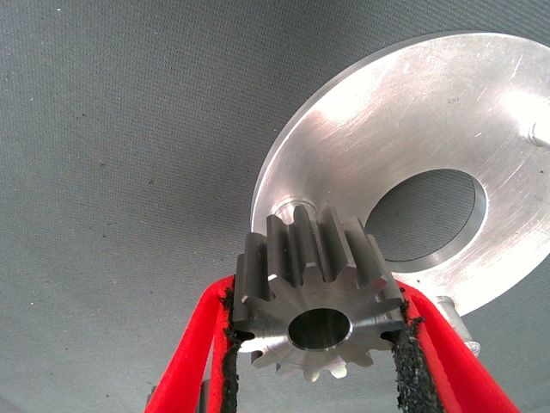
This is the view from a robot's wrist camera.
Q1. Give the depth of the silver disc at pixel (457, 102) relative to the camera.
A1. 106 mm

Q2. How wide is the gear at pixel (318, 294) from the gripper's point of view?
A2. 39 mm

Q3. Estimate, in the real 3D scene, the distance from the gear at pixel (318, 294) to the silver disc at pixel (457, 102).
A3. 79 mm

